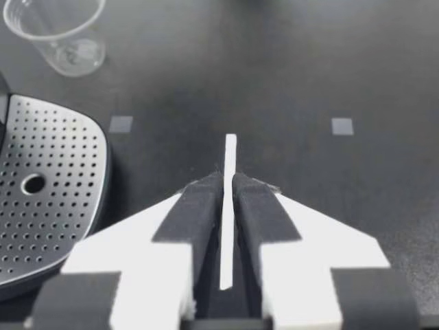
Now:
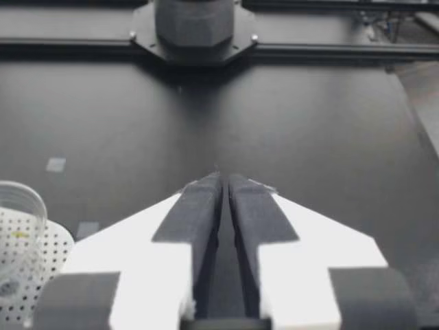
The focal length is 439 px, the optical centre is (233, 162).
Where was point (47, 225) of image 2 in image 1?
[76, 118]
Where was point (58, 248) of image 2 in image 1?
[88, 143]
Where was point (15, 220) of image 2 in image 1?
[42, 111]
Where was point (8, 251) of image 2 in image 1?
[35, 145]
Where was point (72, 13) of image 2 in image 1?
out of view
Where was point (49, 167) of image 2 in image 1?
[79, 54]
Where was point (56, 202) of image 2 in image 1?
[87, 93]
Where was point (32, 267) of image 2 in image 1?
[61, 162]
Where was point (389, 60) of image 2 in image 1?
out of view
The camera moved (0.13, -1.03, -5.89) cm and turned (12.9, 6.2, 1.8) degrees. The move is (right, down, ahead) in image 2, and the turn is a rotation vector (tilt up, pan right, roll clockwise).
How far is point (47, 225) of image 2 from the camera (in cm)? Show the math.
In image 1: (76, 118)
Lens distortion: small
Corrected for the turn = (76, 118) rotated by (-12.9, -6.2, -1.8) degrees = (19, 224)
Disparity in x = 19 - 47 = -28 px
Pixels from centre = 19 - 233 = -214 px
Depth = (focal length × move right - pixels from centre × move ahead) / disparity = (439 × 0.13 - (-214) × (-5.89)) / (-28) = (57.07 - 1260.46) / (-28) = -1203.39 / (-28) = 43.0 cm
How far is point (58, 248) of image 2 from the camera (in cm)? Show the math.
In image 1: (88, 143)
Lens distortion: small
Corrected for the turn = (88, 143) rotated by (-12.9, -6.2, -1.8) degrees = (31, 250)
Disparity in x = 31 - 58 = -27 px
Pixels from centre = 31 - 233 = -202 px
Depth = (focal length × move right - pixels from centre × move ahead) / disparity = (439 × 0.13 - (-202) × (-5.89)) / (-27) = (57.07 - 1189.78) / (-27) = -1132.71 / (-27) = 42.0 cm
